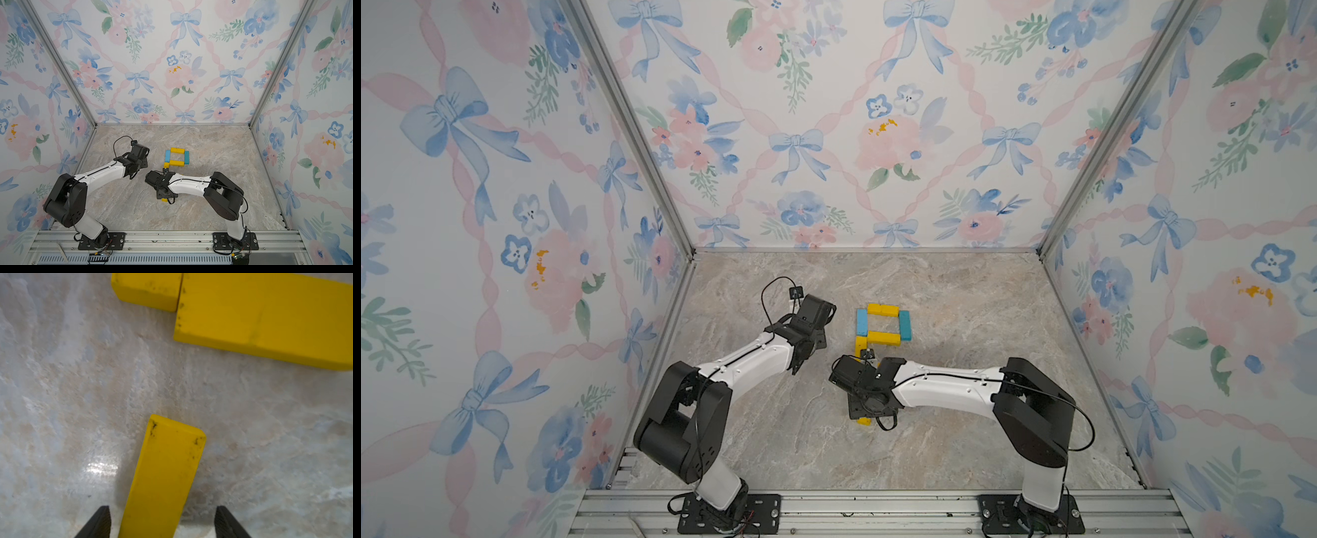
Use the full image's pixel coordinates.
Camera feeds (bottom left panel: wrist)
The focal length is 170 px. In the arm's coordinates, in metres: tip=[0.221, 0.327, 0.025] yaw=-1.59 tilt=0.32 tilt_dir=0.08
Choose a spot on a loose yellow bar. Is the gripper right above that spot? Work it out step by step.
Loose yellow bar: pixel (163, 476)
Where the gripper would land: (166, 515)
Gap right in the picture: about -0.001 m
Gap up in the picture: about 0.024 m
Picture right, in the arm's axes = (cos(yaw), sin(yaw)) = (cos(-1.59), sin(-1.59)) = (-0.019, -1.000)
Picture up, in the arm's axes = (-sin(yaw), cos(yaw)) = (1.000, -0.019)
Move = gap right * picture right + gap up * picture up = -0.001 * (-0.019, -1.000) + 0.024 * (1.000, -0.019) = (0.024, 0.001) m
Goal = tip + move = (0.221, 0.327) + (0.024, 0.001) = (0.245, 0.328) m
Distance to move = sqrt(0.024^2 + 0.001^2) = 0.024 m
Lined up (within 0.02 m)? 0.024 >= 0.02, so no
